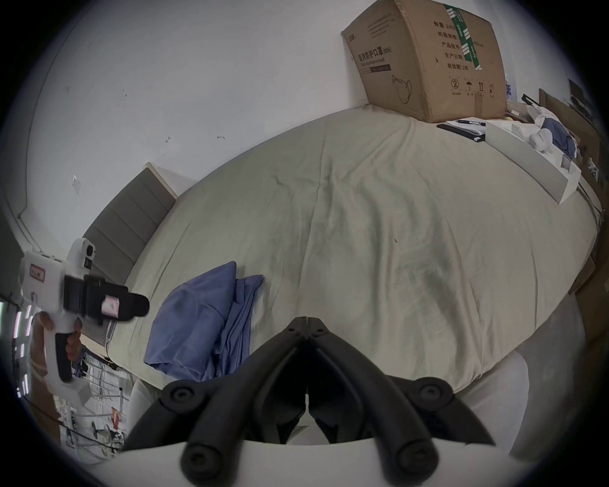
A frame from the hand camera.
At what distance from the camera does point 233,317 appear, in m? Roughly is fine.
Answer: 0.23 metres
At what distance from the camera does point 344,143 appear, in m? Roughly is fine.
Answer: 0.48 metres
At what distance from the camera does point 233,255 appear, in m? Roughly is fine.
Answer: 0.34 metres
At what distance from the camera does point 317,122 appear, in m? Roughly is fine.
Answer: 0.81 metres
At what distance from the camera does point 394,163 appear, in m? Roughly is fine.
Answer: 0.33 metres
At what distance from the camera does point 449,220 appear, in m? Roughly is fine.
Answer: 0.20 metres
